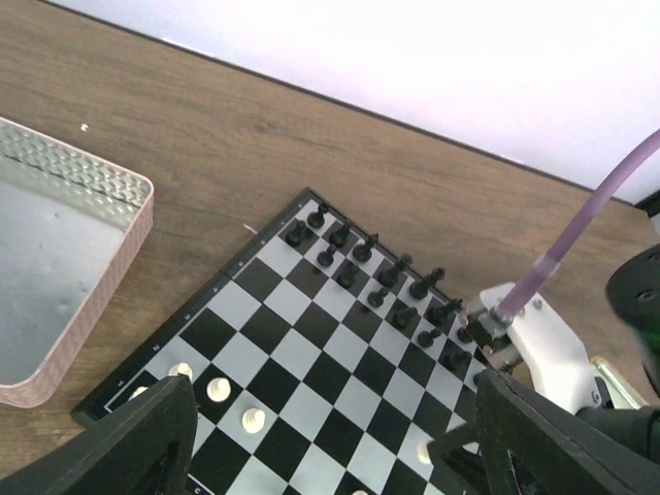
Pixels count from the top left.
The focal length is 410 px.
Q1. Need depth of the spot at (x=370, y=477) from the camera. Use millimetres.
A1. 297

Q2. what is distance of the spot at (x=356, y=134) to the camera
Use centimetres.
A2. 53.4

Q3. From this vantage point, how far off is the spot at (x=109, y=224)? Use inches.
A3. 13.1

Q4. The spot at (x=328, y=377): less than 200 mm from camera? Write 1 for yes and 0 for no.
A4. 0

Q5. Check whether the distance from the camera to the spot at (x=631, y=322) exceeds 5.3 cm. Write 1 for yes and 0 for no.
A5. 1

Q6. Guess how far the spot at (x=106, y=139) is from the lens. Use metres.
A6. 0.381

